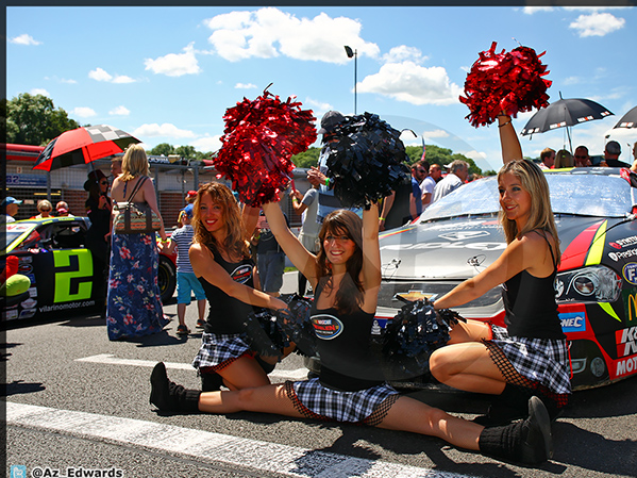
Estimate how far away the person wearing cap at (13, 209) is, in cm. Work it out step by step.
Endpoints: (10, 196), (10, 222)
Actual span ≈ 39.1 cm
Span in the image = 222 − 196 = 26 px
Focal length ≈ 580 px
Depth = focal length × actual span / span in the image = 580 × 39.1 / 26 = 872.2 cm
